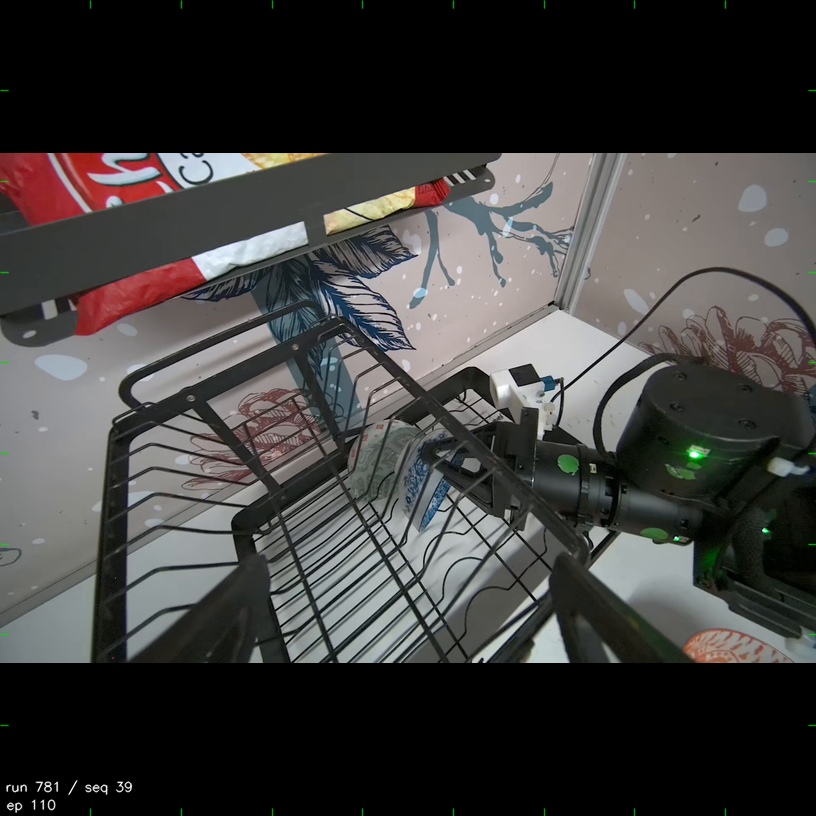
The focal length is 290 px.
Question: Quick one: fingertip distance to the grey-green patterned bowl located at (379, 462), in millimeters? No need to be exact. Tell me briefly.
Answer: 264 millimetres from the fingertips.

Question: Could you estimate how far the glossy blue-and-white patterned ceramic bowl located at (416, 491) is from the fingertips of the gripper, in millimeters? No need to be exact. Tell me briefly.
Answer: About 203 millimetres straight-line.

